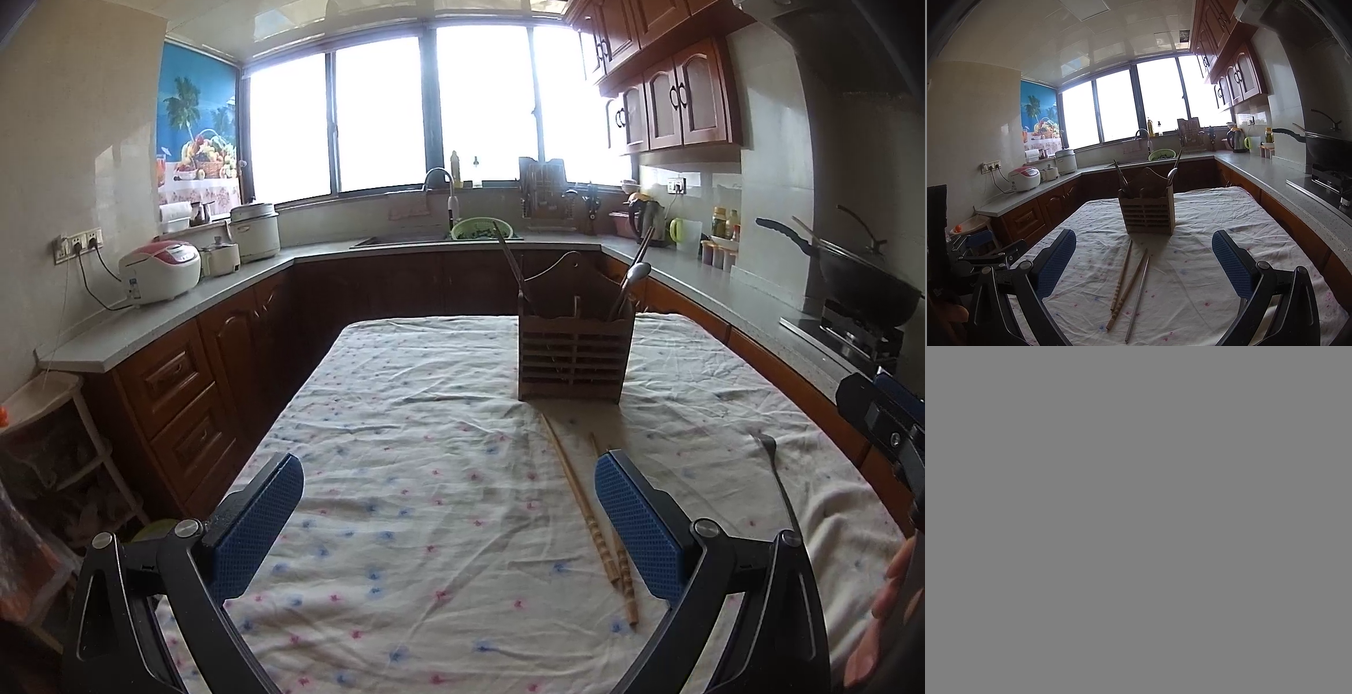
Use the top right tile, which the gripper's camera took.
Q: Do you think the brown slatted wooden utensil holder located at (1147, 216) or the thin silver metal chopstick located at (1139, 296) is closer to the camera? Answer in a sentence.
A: The brown slatted wooden utensil holder located at (1147, 216) and the thin silver metal chopstick located at (1139, 296) differ in depth, and the closer of them is the thin silver metal chopstick.
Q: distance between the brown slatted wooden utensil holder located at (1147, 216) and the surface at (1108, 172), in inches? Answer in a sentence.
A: Measured in 3D, the distance from the brown slatted wooden utensil holder located at (1147, 216) to the surface at (1108, 172) is 51.4in.
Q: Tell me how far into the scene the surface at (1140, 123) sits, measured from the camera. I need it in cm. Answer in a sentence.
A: The camera sees the surface at (1140, 123) at a depth of 221.7cm.
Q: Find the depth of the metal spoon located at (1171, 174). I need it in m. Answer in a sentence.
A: The metal spoon located at (1171, 174) is at a depth of 0.432m.
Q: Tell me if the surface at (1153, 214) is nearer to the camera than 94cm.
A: yes
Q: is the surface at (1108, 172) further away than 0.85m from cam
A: yes
